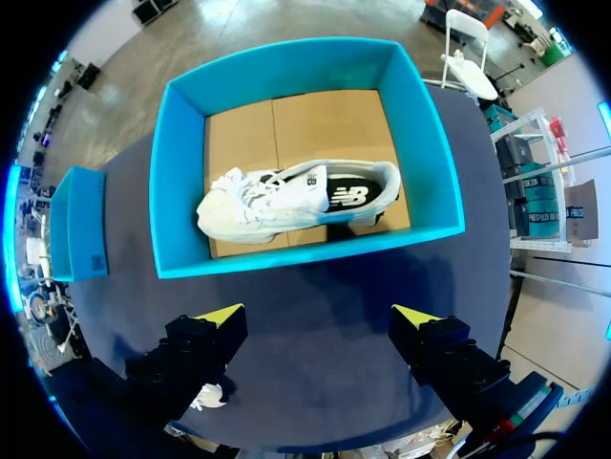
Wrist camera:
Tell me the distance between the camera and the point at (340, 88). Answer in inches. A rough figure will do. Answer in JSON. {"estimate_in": 12}
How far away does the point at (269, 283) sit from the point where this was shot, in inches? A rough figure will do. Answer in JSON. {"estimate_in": 13}
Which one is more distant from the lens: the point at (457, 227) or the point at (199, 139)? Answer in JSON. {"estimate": "point at (199, 139)"}
